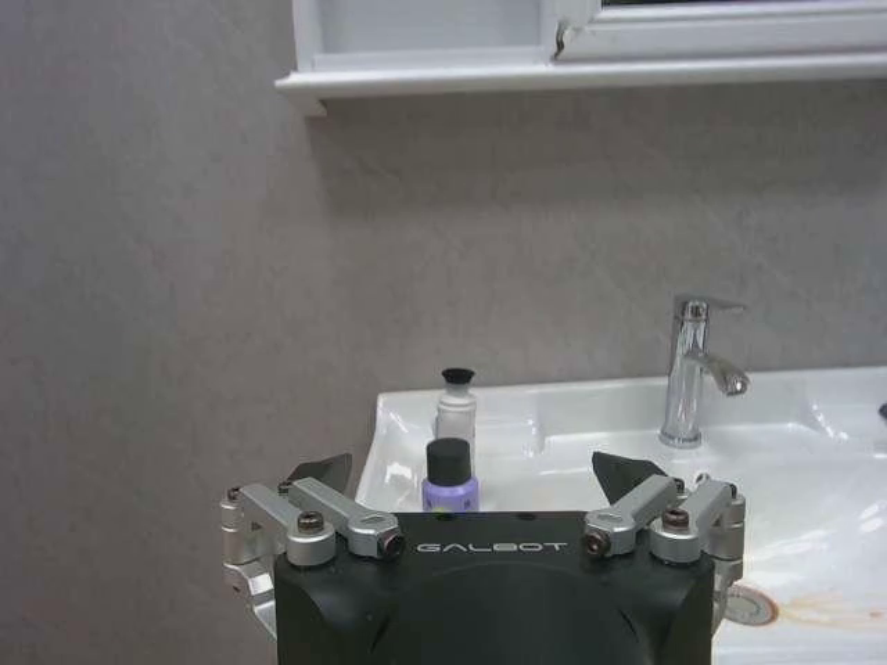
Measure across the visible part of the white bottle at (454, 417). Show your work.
Actual size ≈ 3.6 cm
Edges: (437, 417), (474, 418)
Size in the image = √((474 − 437)² + (418 − 417)²) = 37 px
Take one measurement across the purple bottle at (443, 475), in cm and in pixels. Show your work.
Actual size ≈ 3.4 cm
Edges: (427, 475), (471, 475)
Size in the image = 471 − 427 = 44 px
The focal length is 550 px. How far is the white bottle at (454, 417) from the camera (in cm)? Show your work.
Distance from the camera = focal length × actual size ÷ size in the image = 550 × 3.6 ÷ 37 = 53.5 cm
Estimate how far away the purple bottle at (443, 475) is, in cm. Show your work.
Distance from the camera = focal length × actual size ÷ size in the image = 550 × 3.4 ÷ 44 = 42.5 cm
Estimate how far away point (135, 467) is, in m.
0.761
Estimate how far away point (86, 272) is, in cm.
70.7
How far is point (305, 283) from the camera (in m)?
0.718
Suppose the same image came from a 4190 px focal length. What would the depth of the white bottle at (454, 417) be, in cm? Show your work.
Distance from the camera = focal length × actual size ÷ size in the image = 4190 × 3.6 ÷ 37 = 407.7 cm
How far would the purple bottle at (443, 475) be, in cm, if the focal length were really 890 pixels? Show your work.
Distance from the camera = focal length × actual size ÷ size in the image = 890 × 3.4 ÷ 44 = 68.8 cm
